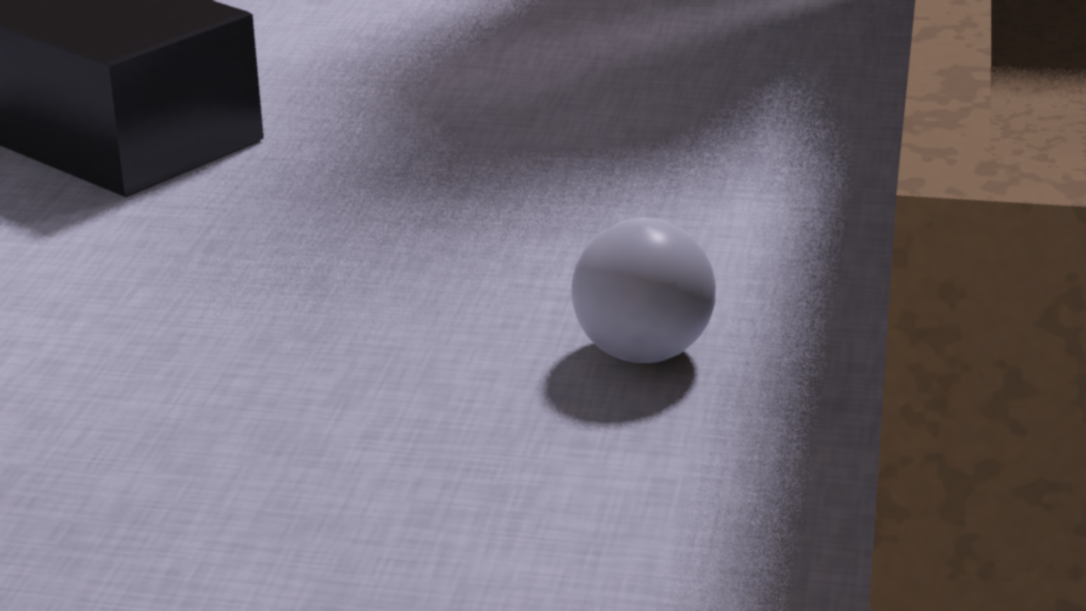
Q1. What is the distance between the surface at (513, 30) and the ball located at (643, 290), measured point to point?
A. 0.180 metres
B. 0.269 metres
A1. A. 0.180 metres

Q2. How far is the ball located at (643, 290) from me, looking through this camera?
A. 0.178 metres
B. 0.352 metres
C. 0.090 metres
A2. B. 0.352 metres

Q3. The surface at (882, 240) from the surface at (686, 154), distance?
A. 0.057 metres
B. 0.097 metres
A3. A. 0.057 metres

